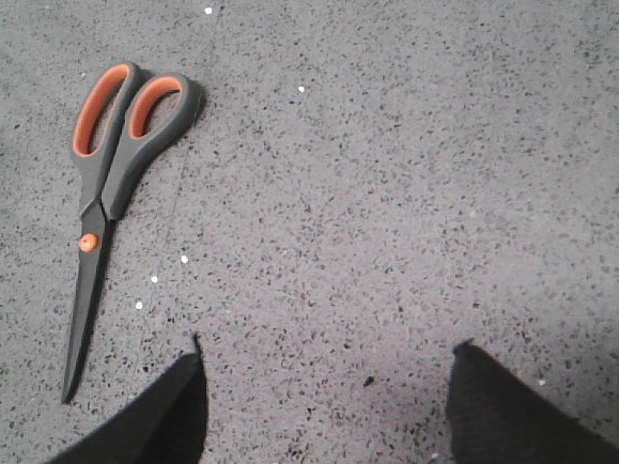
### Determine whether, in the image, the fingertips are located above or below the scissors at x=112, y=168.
In the image, the fingertips are below the scissors at x=112, y=168.

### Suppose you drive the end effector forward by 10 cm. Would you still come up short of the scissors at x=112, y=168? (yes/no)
Yes.

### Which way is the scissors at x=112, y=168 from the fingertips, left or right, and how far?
About 121 mm left.

